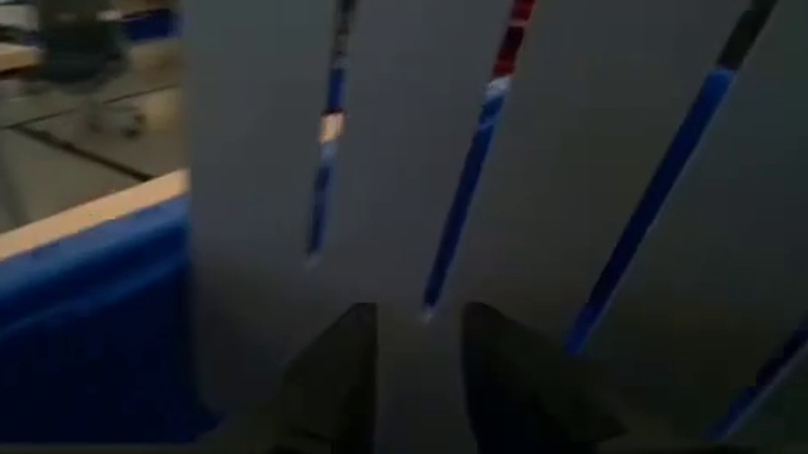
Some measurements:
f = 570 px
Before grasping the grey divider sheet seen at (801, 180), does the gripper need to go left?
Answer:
Nope.
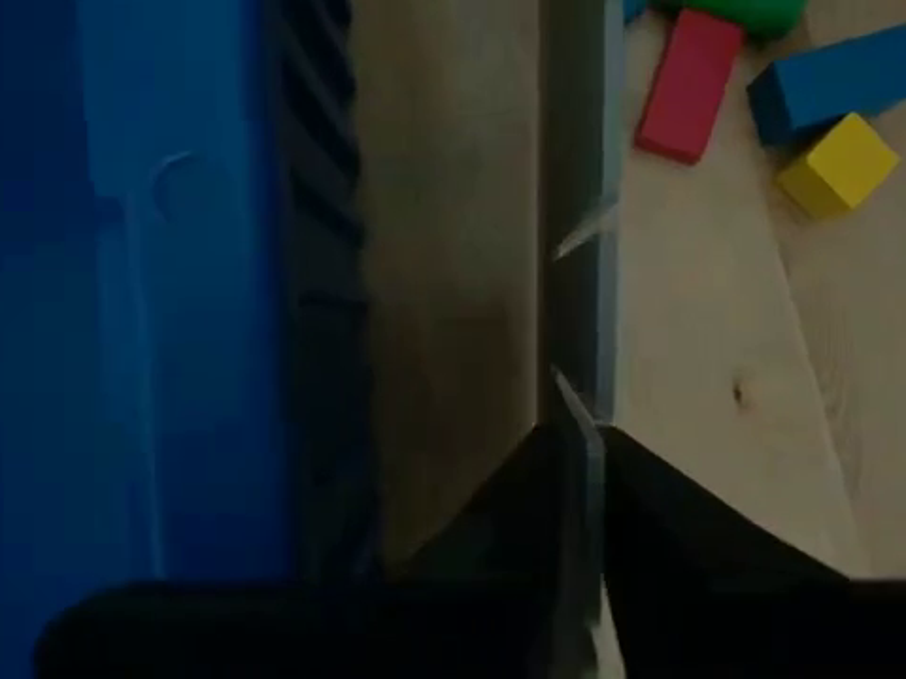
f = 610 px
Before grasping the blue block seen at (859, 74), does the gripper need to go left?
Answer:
Nope.
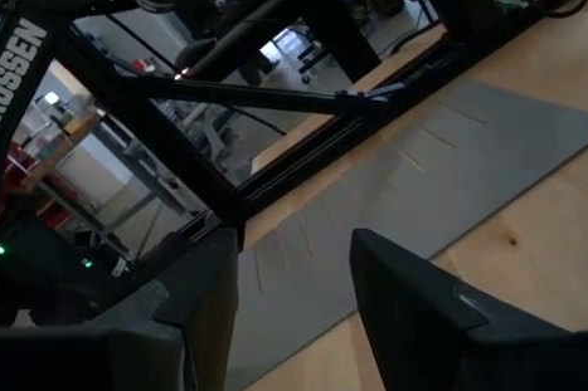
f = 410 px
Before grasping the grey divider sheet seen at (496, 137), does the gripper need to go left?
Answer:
Nope.
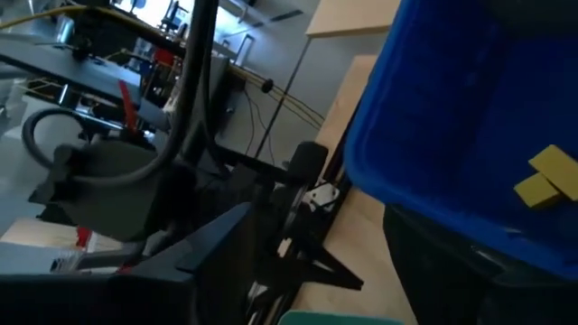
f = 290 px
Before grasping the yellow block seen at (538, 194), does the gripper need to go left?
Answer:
Nope.
